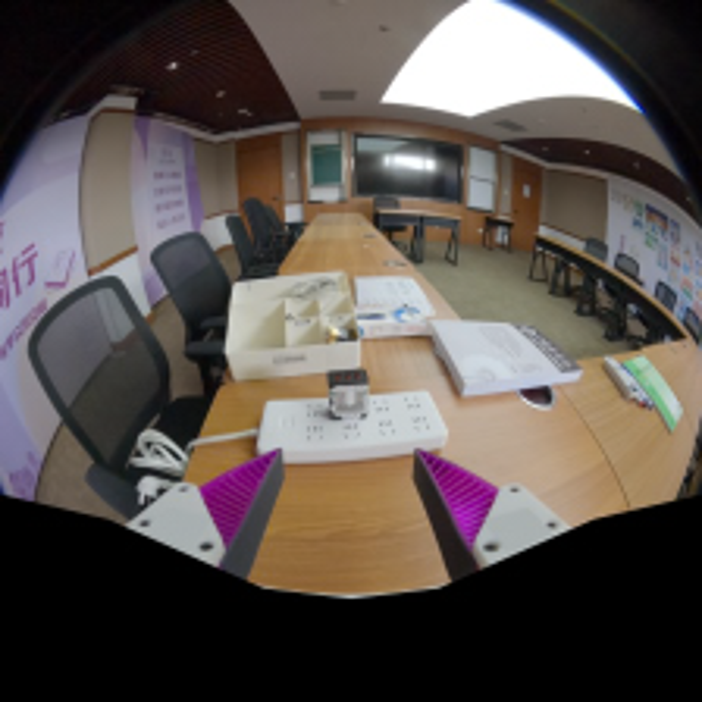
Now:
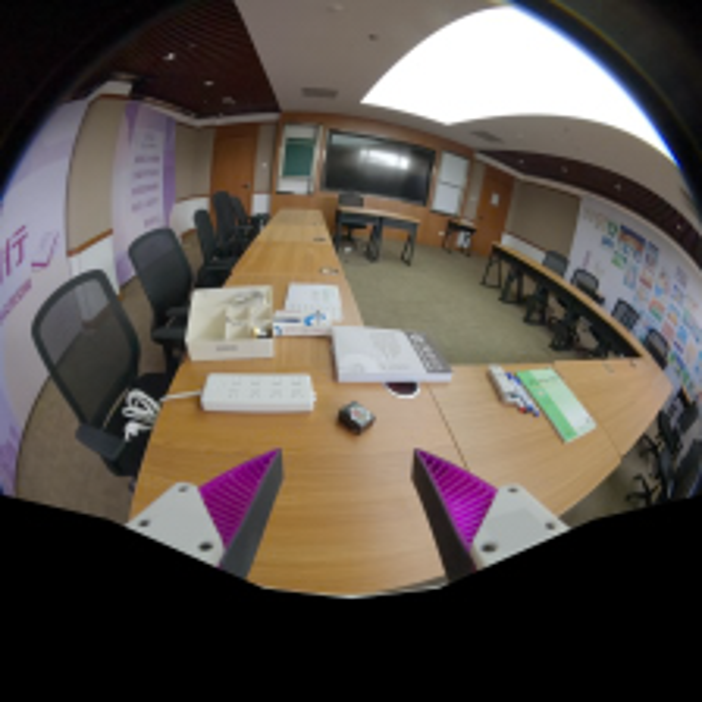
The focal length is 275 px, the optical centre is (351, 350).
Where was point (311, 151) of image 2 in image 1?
[339, 157]
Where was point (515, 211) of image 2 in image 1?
[547, 201]
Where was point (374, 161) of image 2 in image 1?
[400, 164]
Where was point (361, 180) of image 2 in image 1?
[391, 184]
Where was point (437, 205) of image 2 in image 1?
[472, 201]
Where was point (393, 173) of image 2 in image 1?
[421, 174]
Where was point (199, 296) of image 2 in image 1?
[241, 289]
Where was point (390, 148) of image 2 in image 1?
[415, 149]
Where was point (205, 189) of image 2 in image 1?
[234, 205]
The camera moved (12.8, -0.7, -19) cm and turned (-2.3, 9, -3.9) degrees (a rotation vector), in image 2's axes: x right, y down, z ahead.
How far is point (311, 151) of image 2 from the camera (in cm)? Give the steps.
In image 1: (339, 157)
Lens distortion: too large to triangulate
Depth ≈ 417.5 cm
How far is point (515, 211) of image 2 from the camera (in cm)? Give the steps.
In image 1: (547, 201)
Lens distortion: too large to triangulate
Depth ≈ 552.0 cm
